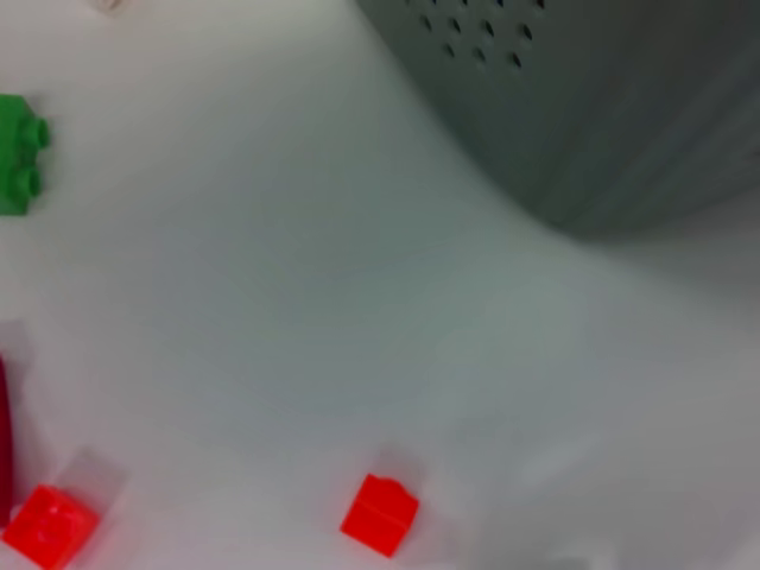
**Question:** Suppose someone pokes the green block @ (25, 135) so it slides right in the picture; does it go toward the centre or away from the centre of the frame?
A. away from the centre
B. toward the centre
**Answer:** B. toward the centre

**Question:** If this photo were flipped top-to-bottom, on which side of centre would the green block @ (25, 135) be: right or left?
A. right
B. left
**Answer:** B. left

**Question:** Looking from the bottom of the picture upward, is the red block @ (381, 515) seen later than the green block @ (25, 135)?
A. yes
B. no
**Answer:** B. no

